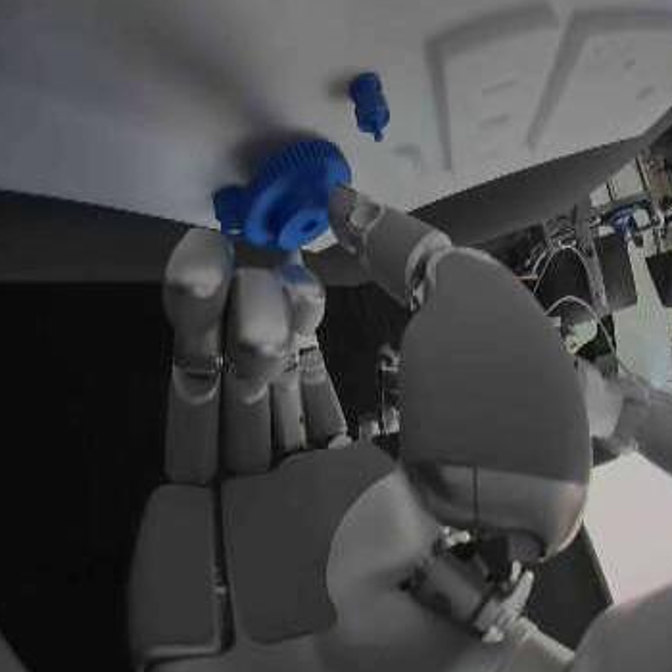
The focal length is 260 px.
Camera-to-point at 423,202 range? Report lengths in m.
0.223

From where the camera stands, is the blue gear at 296,196 or the small blue peg at 369,102 closer?
small blue peg

Where along the depth axis is the point at 356,377, counting from the camera? Report lengths in m.
1.248

Quick one: depth of the point at 358,133? Report lengths in m.
0.110

Which lies at the greater depth: the point at 375,312 or the point at 313,150?
point at 375,312

Identify whichever of the point at 553,179 and the point at 323,123 lies farther from the camera.
point at 553,179

The small blue peg at 369,102 to the point at 356,377, how far? Report lengths in m.
1.195

